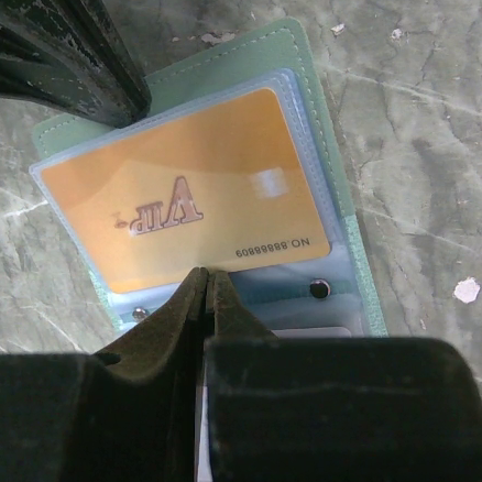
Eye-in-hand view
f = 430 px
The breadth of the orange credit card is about 4.8 cm.
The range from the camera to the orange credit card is 13.4 cm.
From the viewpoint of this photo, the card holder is 14.4 cm away.
